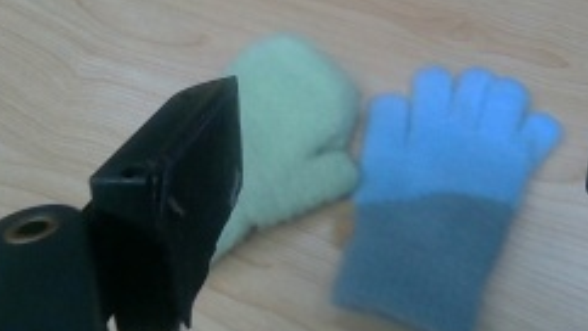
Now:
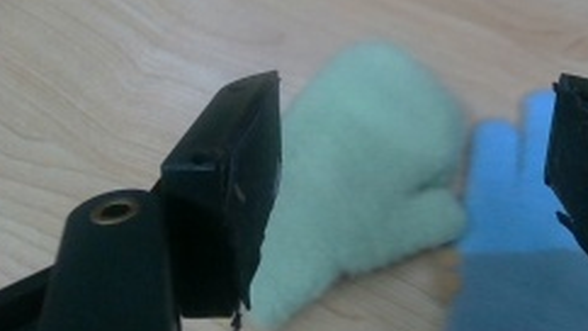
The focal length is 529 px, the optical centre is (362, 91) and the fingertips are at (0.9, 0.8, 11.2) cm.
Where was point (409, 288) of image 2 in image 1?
[311, 237]
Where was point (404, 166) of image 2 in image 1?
[303, 134]
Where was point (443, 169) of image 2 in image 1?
[337, 133]
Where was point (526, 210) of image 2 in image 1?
[412, 165]
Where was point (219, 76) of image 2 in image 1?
[148, 75]
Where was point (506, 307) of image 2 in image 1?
[390, 242]
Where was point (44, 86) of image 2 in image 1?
out of view
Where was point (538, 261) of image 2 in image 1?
[419, 204]
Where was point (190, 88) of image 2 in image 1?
[122, 87]
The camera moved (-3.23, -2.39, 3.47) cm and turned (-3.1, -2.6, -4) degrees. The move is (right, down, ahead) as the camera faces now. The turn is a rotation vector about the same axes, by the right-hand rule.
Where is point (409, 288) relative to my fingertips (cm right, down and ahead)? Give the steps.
Match in image 1: (311, 237)
Lens distortion: small
With the camera's turn undone = (311, 237) rotated by (3.1, 2.6, 4) degrees = (327, 203)
Shift in y = 203 - 288 = -85 px
Pixels from centre = 203 - 91 = 112 px
Depth = (focal length * move down - pixels from centre * move ahead) / shift = (529 * (-2.39) - 112 * 3.47) / (-85) = (-1264.31 - 388.64) / (-85) = -1652.95 / (-85) = 19.4 cm
Right of the camera = (x - centre x) * depth / focal length = (409 - 362) * 19.4 / 529 = 1.7 cm
Down from the camera = (y - centre y) * depth / focal length = (288 - 91) * 19.4 / 529 = 7.2 cm
Offset = (right, down, depth) - fingertips = (1.7, 7.2, 19.4) - (0.9, 0.8, 11.2) = (0.8, 6.4, 8.2) cm
Between the fingers? no
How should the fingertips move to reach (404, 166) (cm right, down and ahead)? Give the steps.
Match in image 1: (303, 134)
Lens distortion: small
With the camera's turn undone = (303, 134) rotated by (3.1, 2.6, 4) degrees = (325, 102)
Shift in x = 325 - 404 = -79 px
Pixels from centre = 325 - 362 = -37 px
Depth = (focal length * move right - pixels from centre * move ahead) / shift = (529 * (-3.23) - (-37) * 3.47) / (-79) = (-1708.67 - (-128.39)) / (-79) = -1580.28 / (-79) = 20.0 cm
Right of the camera = (x - centre x) * depth / focal length = (404 - 362) * 20.0 / 529 = 1.6 cm
Down from the camera = (y - centre y) * depth / focal length = (166 - 91) * 20.0 / 529 = 2.8 cm
Offset = (right, down, depth) - fingertips = (1.6, 2.8, 20.0) - (0.9, 0.8, 11.2) = (0.7, 2.0, 8.8) cm
Between the fingers? no
